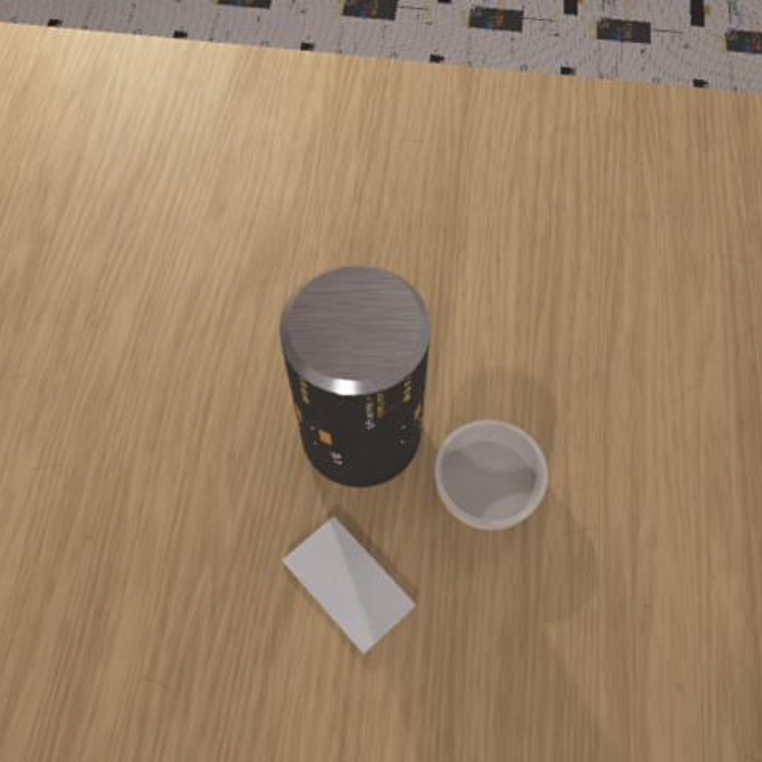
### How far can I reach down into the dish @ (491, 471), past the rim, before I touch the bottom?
1.6 cm

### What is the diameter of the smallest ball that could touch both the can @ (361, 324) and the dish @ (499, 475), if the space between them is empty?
1.2 cm

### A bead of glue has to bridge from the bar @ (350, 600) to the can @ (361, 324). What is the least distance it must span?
1.8 cm

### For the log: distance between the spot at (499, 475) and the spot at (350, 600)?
10.4 cm

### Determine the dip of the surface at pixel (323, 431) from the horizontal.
90 deg

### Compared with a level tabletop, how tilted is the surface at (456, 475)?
0 deg

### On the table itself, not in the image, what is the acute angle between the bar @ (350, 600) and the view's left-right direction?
48 deg

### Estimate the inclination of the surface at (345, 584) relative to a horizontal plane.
0 deg

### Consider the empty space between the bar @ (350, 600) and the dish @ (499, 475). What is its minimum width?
4.6 cm

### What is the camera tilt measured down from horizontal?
63 deg

